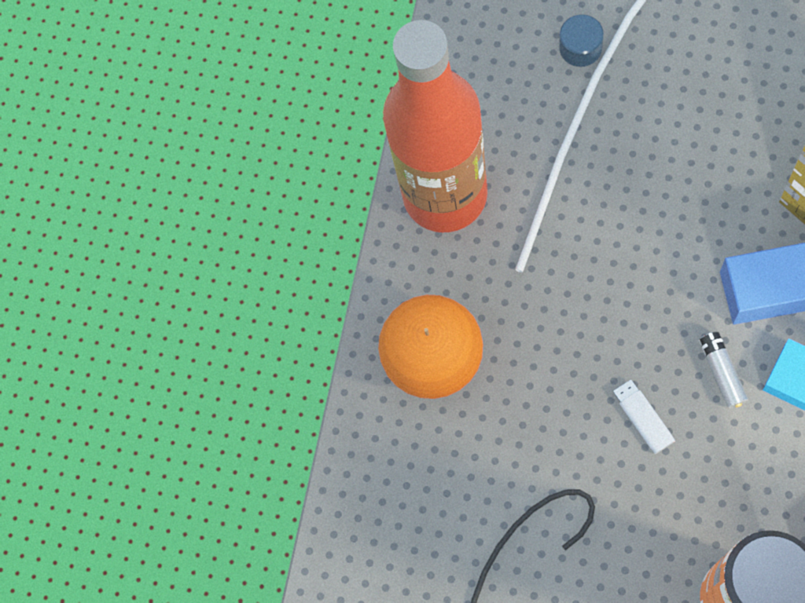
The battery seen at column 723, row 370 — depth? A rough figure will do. Its depth is about 961 millimeters.
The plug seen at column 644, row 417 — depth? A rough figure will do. Its depth is about 964 millimeters.
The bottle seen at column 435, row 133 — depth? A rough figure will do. Its depth is about 871 millimeters.
